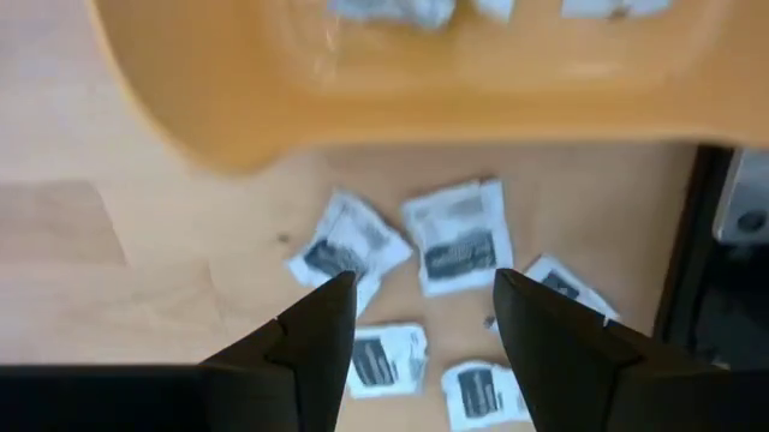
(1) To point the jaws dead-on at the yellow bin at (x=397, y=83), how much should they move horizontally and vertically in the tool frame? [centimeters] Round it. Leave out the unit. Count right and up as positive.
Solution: (-1, 5)
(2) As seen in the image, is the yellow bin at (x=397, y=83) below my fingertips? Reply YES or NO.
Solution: NO
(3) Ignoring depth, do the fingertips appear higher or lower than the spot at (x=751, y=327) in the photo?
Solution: higher
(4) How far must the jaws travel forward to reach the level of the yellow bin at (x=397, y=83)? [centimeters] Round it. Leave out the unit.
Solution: 8
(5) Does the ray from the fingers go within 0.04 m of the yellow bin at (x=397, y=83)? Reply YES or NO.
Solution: NO
